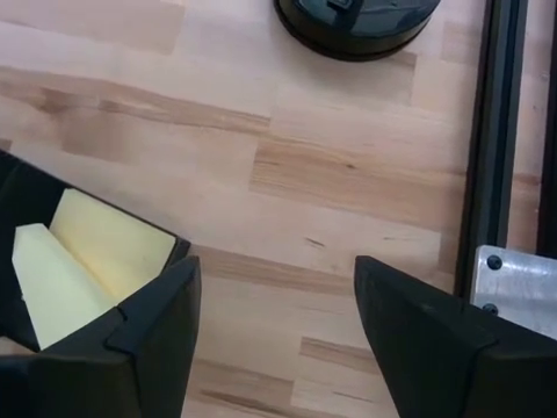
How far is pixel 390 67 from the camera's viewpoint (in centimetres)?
29.1

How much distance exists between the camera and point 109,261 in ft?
0.731

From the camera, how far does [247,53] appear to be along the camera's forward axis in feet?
0.926

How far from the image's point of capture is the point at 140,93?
0.270 meters

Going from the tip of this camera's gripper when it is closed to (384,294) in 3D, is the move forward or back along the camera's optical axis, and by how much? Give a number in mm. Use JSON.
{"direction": "back", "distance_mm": 20}

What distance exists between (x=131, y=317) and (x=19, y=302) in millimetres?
216

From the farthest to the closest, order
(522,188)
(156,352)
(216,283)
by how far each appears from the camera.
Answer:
(522,188) > (216,283) > (156,352)

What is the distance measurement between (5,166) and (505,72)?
0.331 m

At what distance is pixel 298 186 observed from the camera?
26.9cm

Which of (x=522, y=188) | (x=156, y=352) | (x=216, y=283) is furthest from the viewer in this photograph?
(x=522, y=188)

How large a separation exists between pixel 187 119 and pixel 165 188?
54mm

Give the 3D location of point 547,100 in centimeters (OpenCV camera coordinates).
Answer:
(20.1, -8.1, 29.5)

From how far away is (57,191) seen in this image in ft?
0.745

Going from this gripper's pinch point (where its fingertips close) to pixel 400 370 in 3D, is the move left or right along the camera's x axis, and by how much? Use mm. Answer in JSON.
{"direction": "right", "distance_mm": 24}

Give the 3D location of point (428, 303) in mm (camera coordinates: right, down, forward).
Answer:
(30, 19, 77)

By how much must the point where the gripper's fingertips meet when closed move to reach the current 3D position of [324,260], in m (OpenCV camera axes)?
(0.028, 0.017, 0.152)

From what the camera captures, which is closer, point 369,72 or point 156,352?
point 156,352

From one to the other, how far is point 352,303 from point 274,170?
0.346 feet

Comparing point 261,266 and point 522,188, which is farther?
point 522,188

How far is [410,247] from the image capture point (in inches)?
10.57

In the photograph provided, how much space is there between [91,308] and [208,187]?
10.7cm

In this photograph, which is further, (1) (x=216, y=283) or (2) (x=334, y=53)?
(2) (x=334, y=53)

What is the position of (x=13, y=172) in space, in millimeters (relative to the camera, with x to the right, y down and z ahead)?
(-148, -20, 200)

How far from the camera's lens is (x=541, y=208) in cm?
27.8

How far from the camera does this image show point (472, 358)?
0.206 feet

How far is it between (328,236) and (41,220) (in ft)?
0.609

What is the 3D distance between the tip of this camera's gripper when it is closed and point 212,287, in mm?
153
